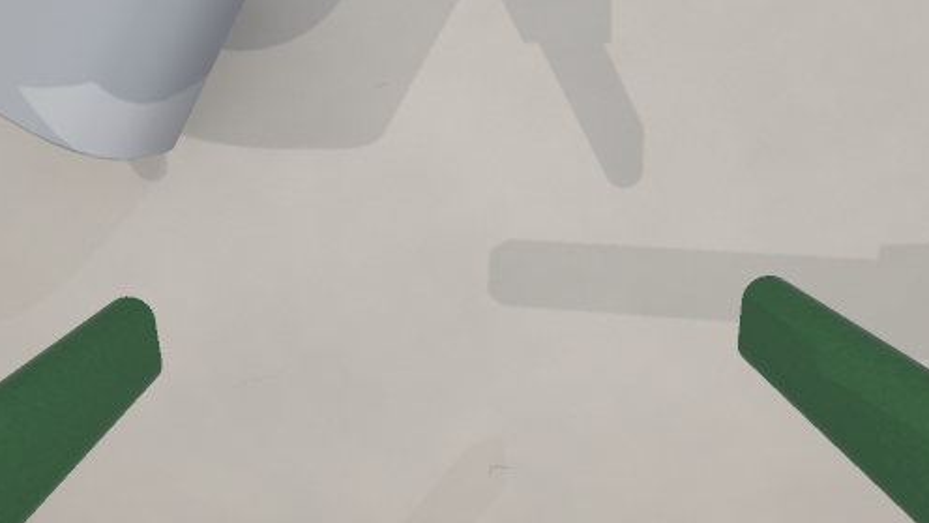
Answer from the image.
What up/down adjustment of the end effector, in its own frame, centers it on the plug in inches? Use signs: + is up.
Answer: +2.3
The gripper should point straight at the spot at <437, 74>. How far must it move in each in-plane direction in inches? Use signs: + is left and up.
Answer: [+0.1, +1.8]
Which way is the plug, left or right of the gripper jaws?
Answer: left
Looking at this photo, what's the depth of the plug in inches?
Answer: 3.9
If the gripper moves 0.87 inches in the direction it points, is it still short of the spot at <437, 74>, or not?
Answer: Yes.
